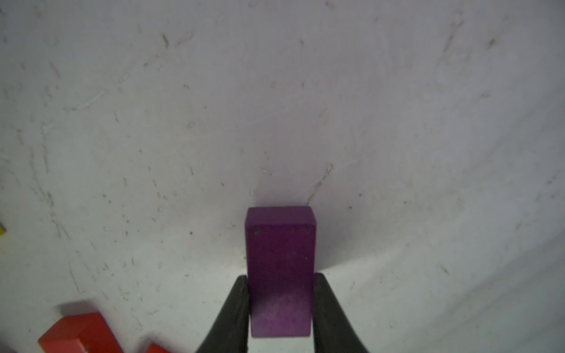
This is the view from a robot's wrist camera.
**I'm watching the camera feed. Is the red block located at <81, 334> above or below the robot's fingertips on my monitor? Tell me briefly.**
In the picture, the red block located at <81, 334> is below the robot's fingertips.

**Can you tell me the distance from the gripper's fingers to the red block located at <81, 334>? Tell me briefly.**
The red block located at <81, 334> is 122 millimetres away.

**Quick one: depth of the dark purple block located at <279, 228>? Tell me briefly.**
Looks like 79 millimetres.

